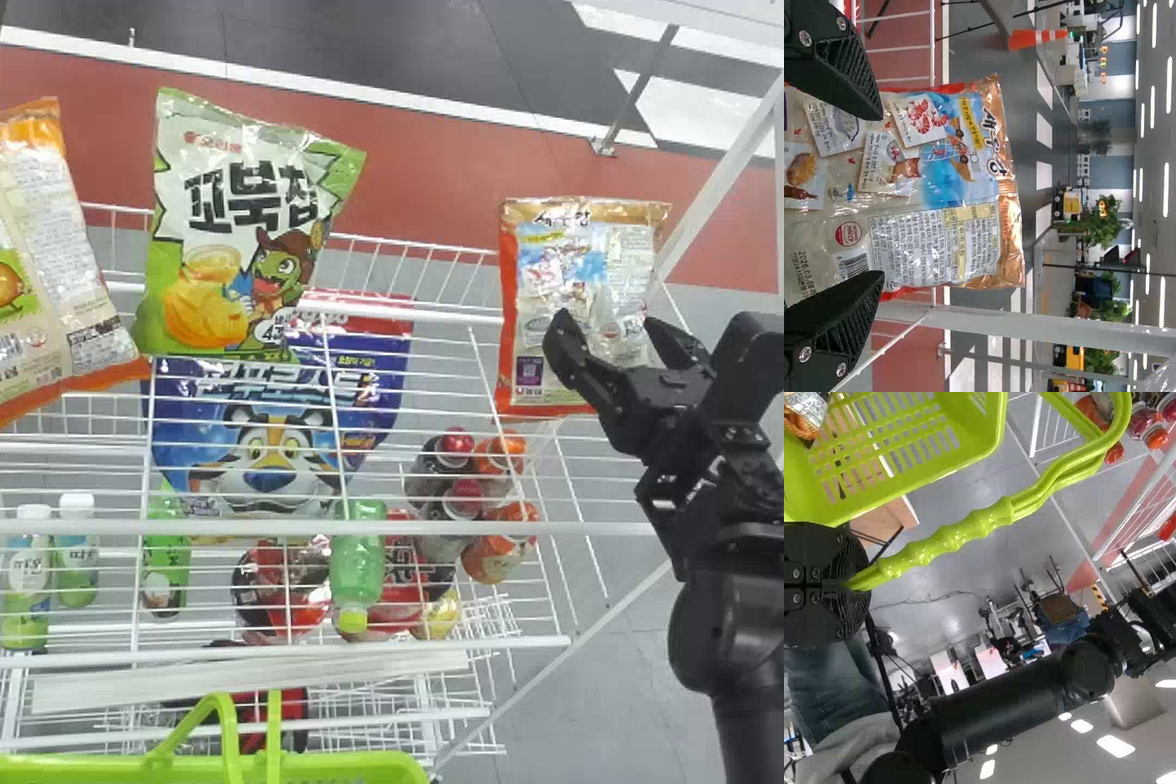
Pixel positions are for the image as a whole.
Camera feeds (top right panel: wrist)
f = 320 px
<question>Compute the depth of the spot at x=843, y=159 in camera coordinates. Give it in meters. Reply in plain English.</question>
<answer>Measured from the camera, the spot at x=843, y=159 is 0.203 meters away.</answer>
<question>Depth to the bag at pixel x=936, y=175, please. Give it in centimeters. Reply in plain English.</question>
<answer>Measured from the camera, the bag at pixel x=936, y=175 is 21.6 centimeters away.</answer>
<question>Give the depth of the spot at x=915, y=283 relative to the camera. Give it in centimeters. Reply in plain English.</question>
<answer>The spot at x=915, y=283 appears at a camera distance of 22.0 centimeters.</answer>
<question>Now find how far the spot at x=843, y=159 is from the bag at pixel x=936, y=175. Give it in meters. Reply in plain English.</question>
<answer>The distance separating the bag at pixel x=936, y=175 and the spot at x=843, y=159 is roughly 0.057 meters.</answer>
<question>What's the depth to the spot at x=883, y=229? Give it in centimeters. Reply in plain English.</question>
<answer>From the viewpoint of this photo, the spot at x=883, y=229 is 20.8 centimeters away.</answer>
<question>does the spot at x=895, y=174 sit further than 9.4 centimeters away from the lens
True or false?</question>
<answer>True.</answer>
